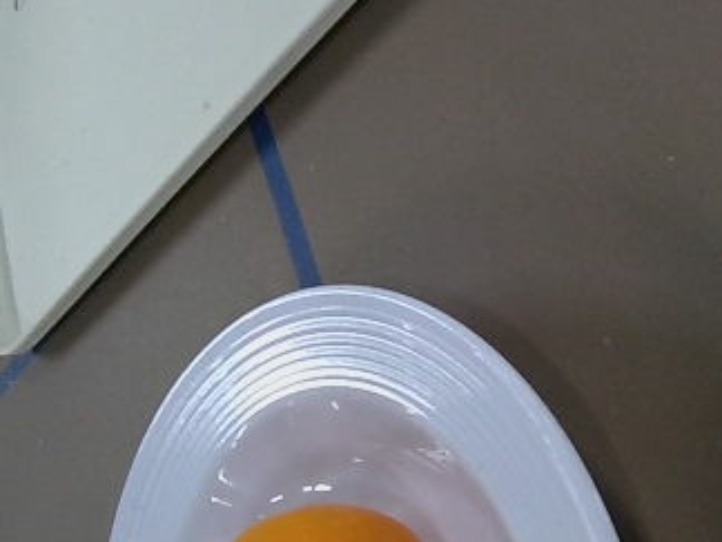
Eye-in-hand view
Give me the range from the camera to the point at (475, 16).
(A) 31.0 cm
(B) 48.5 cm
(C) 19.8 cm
(A) 31.0 cm
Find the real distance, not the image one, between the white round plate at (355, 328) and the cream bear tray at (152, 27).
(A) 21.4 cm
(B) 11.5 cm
(A) 21.4 cm
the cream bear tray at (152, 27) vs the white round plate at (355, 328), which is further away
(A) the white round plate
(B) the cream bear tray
(B) the cream bear tray
